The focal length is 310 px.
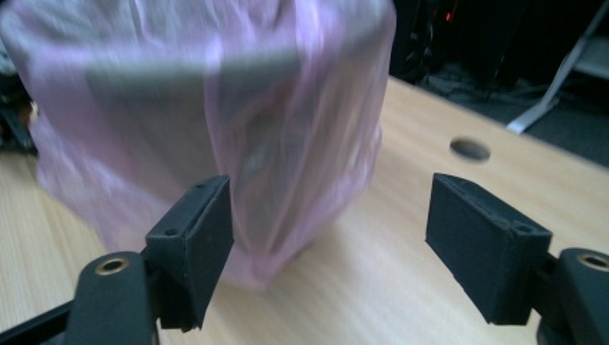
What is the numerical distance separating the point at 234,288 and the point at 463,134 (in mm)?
352

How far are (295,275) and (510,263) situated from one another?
0.718 feet

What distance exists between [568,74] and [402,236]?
1.797m

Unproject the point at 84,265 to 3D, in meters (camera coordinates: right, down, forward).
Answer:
(-0.194, 0.082, 0.274)

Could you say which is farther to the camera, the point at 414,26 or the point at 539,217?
the point at 414,26

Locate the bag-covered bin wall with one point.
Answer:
(216, 108)

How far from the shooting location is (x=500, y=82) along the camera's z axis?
176.8 cm

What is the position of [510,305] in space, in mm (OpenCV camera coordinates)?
(48, 31, 71)

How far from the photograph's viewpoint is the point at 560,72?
60.25 inches

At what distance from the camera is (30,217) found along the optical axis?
1.029ft

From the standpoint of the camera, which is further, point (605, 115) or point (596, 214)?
point (605, 115)

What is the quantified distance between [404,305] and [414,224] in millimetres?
85

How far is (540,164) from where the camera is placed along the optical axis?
1.248 feet

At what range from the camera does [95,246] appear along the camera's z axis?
0.946ft

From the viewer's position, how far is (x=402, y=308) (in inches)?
9.81

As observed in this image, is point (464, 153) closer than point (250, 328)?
No

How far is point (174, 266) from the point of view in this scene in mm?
62

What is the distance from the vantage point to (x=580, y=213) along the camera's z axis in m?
0.324
